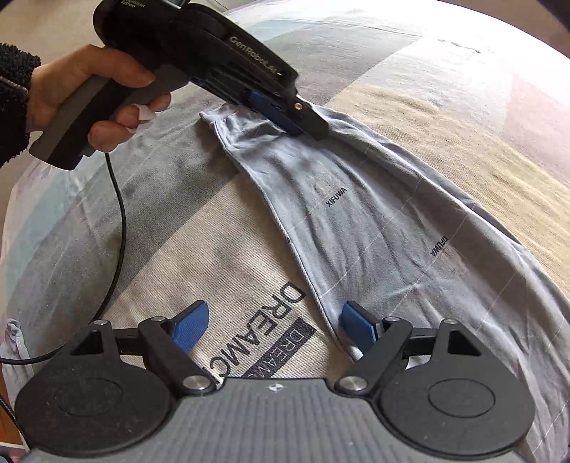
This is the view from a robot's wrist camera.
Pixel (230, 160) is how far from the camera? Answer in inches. The camera is 9.7 in from pixel (230, 160).
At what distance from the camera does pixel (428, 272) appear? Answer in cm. Roughly 15.1 cm from the viewpoint.
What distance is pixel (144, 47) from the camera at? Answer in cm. 11.9 cm from the camera.
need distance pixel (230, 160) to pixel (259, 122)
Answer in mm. About 57 mm.
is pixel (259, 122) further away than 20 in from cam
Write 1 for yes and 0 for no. 0
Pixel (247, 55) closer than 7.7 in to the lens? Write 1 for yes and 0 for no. 1
